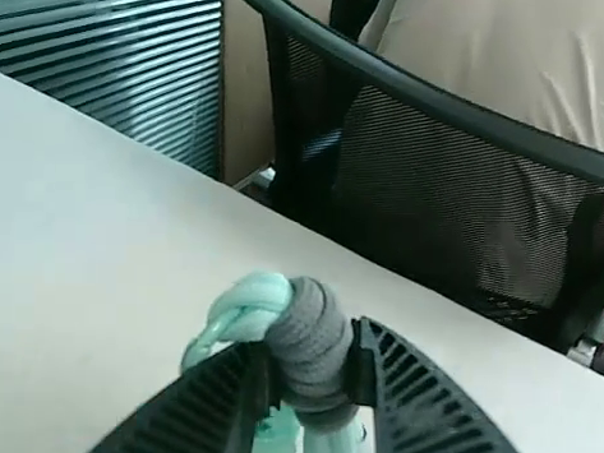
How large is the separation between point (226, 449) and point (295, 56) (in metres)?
0.630

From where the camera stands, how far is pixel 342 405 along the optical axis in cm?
13.3

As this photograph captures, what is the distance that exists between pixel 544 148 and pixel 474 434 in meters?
0.518

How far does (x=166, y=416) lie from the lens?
0.096 meters

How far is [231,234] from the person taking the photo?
0.592m

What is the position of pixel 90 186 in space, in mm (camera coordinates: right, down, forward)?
(-215, -40, 602)

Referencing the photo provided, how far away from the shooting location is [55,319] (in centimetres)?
45.3

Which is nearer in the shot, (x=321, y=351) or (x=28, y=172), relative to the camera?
(x=321, y=351)

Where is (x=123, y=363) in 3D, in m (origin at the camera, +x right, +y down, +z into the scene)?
(-0.132, 0.101, 0.433)

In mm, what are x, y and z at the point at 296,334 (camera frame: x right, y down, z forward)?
(-1, 24, 124)

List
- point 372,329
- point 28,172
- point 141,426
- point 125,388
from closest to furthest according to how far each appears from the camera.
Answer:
1. point 141,426
2. point 372,329
3. point 125,388
4. point 28,172

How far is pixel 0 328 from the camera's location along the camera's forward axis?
434 mm

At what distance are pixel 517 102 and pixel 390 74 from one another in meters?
0.160

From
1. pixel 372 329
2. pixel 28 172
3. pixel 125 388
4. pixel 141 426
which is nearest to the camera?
pixel 141 426

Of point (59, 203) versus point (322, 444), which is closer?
point (322, 444)

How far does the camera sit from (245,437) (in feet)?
0.340

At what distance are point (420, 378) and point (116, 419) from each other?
0.336 meters

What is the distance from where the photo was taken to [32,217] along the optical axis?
0.542 meters

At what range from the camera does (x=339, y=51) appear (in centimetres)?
61.2

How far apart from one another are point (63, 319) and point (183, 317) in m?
0.090

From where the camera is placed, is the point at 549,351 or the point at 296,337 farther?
the point at 549,351

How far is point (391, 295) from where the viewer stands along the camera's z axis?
56.8 centimetres
